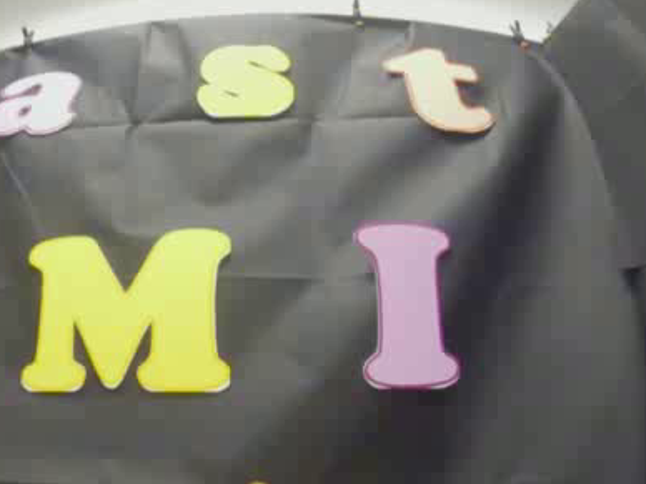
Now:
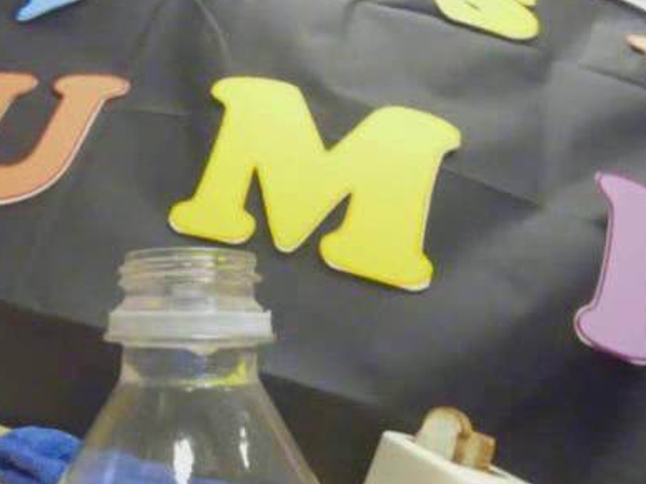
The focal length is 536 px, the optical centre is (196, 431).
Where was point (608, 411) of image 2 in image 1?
[436, 432]
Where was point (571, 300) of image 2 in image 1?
[358, 354]
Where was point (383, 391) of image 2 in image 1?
[214, 480]
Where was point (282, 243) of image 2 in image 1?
[108, 382]
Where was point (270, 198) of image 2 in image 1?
[91, 346]
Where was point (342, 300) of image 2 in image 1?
[164, 416]
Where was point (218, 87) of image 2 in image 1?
[34, 253]
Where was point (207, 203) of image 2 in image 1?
[46, 362]
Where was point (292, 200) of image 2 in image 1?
[107, 343]
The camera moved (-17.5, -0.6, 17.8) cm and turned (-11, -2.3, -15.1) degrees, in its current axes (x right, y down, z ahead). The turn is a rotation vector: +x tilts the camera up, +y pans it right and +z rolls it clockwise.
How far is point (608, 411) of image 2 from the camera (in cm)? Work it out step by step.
Match in image 1: (436, 432)
Lens distortion: too large to triangulate
Depth by eye ≈ 57.1 cm
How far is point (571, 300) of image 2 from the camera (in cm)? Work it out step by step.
Match in image 1: (358, 354)
Lens distortion: too large to triangulate
Depth by eye ≈ 56.2 cm
